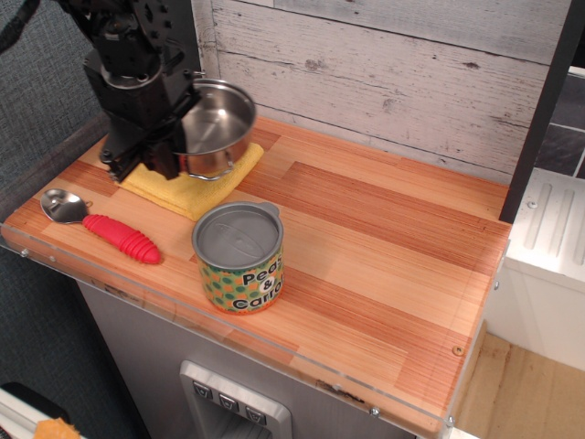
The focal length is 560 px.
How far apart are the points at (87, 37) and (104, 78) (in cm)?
2.9
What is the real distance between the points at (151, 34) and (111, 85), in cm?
4.7
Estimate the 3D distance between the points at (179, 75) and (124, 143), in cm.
7.5
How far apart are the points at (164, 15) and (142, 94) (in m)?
0.055
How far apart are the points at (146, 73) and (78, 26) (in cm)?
4.9
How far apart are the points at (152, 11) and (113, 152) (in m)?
0.103
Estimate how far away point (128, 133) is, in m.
0.404
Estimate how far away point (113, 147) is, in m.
0.397
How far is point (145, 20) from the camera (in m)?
0.336
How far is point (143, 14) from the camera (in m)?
0.332
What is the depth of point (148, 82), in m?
0.369
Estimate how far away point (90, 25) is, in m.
0.353
